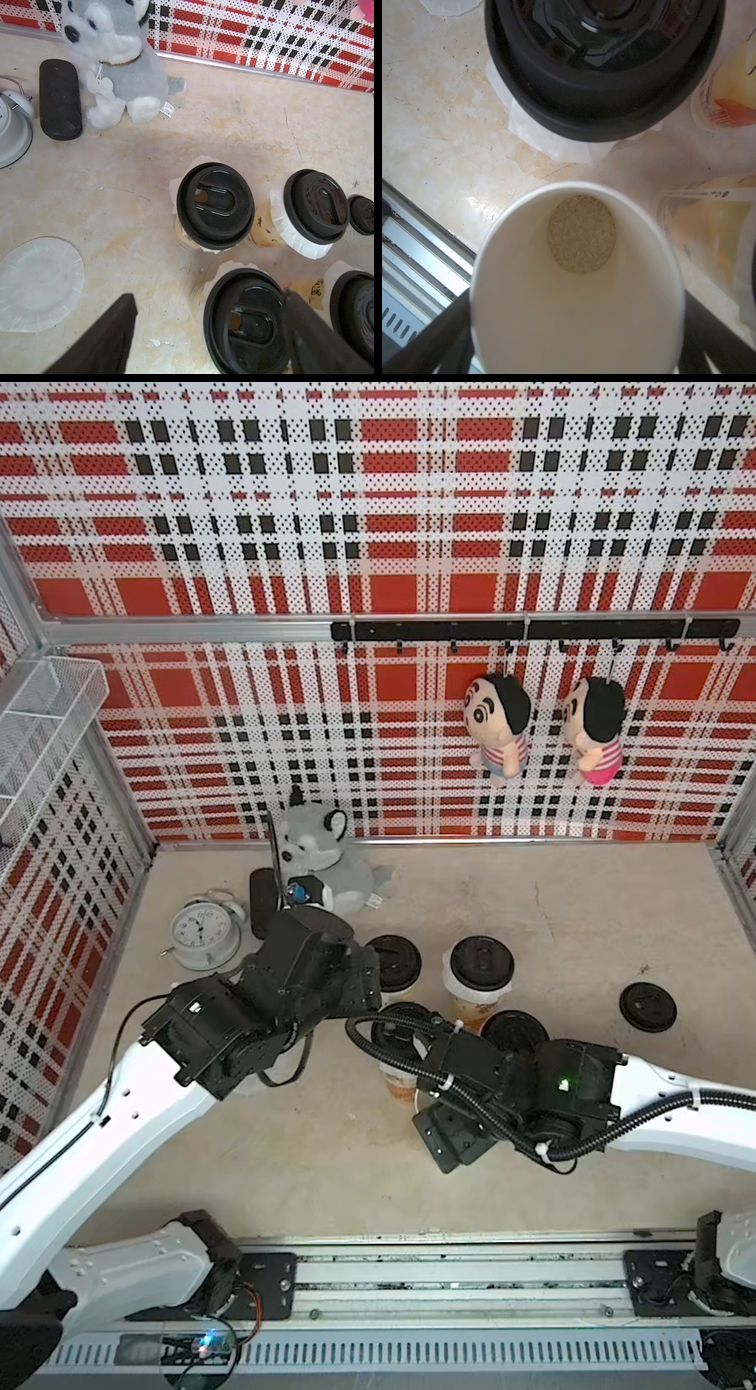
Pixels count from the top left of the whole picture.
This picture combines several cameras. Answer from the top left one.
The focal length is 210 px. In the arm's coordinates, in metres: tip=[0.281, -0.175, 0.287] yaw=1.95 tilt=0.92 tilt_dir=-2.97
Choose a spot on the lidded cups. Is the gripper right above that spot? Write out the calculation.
Lidded cups: pixel (214, 203)
Where the gripper would land: (163, 290)
Gap right in the image: about 0.033 m
Gap up in the image: about 0.080 m
Image right, in the arm's axes = (cos(yaw), sin(yaw)) = (cos(1.95), sin(1.95)) = (-0.370, 0.929)
Image up, in the arm's axes = (-sin(yaw), cos(yaw)) = (-0.929, -0.370)
Move = gap right * image right + gap up * image up = 0.033 * (-0.370, 0.929) + 0.080 * (-0.929, -0.370) = (-0.087, 0.001) m
Goal = tip + move = (0.281, -0.175) + (-0.087, 0.001) = (0.194, -0.174) m
Distance to move = sqrt((-0.087)^2 + 0.001^2) = 0.087 m
Lined up (within 0.02 m)? 0.087 >= 0.02, so no
